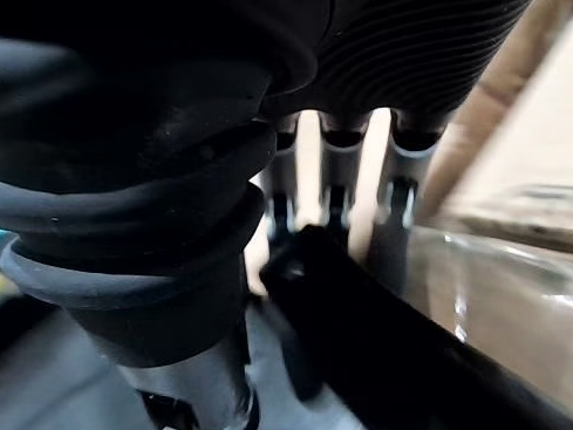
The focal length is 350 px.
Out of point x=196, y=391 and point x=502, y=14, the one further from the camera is point x=196, y=391.
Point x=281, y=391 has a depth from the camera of 0.12 metres.
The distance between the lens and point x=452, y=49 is 0.08 metres.
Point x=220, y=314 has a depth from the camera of 0.08 metres.
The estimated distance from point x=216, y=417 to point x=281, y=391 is 0.03 metres.
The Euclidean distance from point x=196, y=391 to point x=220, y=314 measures 0.03 metres.
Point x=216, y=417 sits 0.10 metres from the camera.
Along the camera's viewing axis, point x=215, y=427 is 0.10 metres out.
